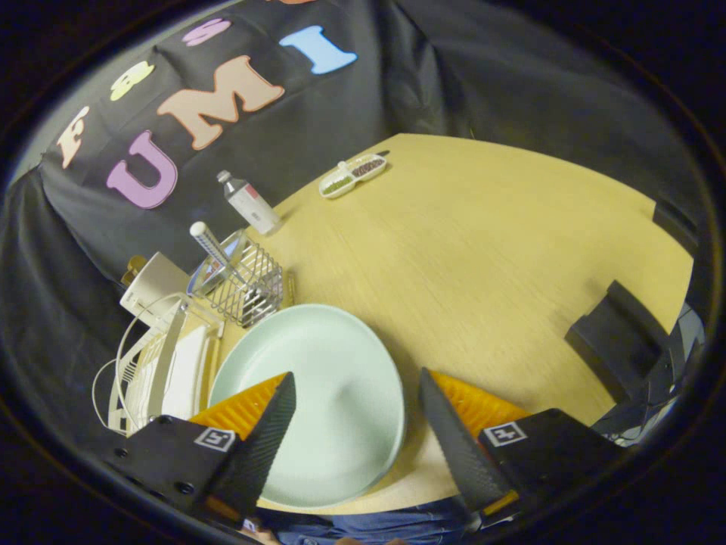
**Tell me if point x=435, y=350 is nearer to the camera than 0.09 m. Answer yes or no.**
No

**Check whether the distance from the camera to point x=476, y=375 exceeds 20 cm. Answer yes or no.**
No

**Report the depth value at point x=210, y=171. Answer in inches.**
About 25.7 in from the camera.

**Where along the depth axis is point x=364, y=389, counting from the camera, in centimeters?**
Approximately 15.2 cm.

